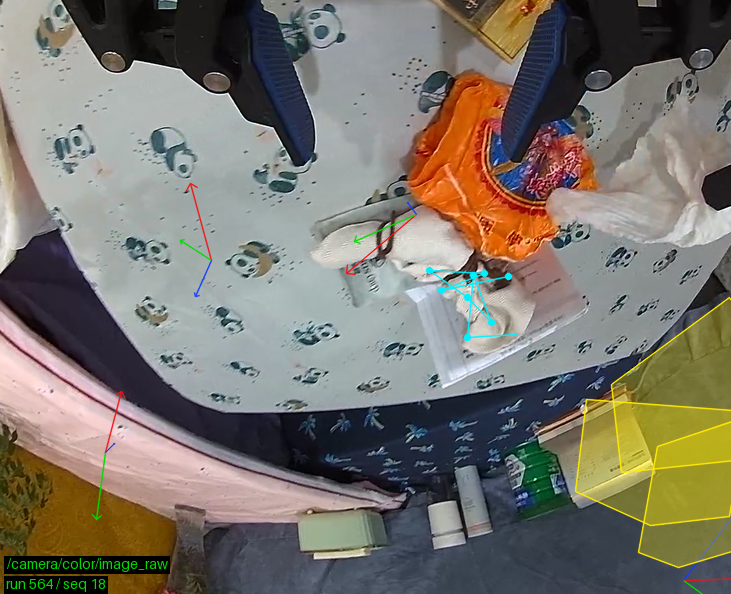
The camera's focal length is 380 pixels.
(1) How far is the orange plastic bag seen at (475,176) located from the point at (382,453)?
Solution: 63.4 centimeters
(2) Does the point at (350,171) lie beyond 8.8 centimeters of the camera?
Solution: yep
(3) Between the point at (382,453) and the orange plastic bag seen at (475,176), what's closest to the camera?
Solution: the orange plastic bag seen at (475,176)
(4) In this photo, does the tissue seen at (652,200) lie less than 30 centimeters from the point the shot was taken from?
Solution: yep
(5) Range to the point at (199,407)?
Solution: 64.3 centimeters
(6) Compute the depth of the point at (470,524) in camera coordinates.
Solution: 78.4 centimeters
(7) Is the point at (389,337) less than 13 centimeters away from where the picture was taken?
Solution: nope
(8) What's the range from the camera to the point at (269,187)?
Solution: 20.3 centimeters
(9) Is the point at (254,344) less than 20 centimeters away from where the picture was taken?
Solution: nope
